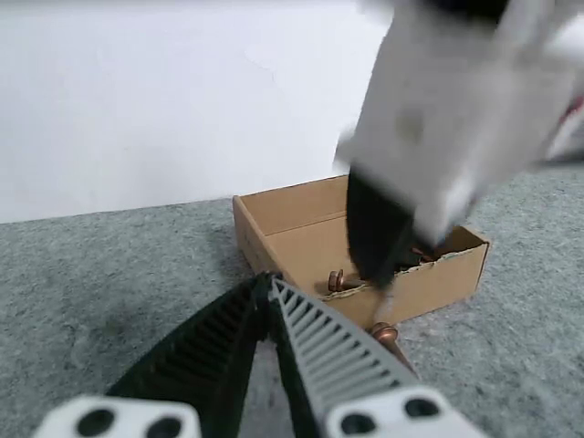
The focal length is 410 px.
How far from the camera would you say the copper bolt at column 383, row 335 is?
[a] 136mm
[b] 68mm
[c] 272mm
[c] 272mm
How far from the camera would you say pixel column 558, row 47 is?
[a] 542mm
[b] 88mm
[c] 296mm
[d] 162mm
[b] 88mm
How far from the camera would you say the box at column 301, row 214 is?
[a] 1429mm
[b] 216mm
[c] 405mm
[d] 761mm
[c] 405mm
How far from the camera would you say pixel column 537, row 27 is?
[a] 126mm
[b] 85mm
[b] 85mm
